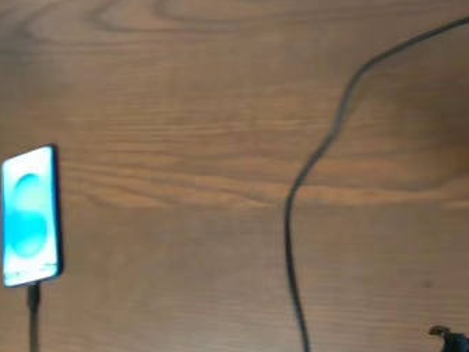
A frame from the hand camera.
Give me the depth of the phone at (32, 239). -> I'd estimate 19.9 inches.
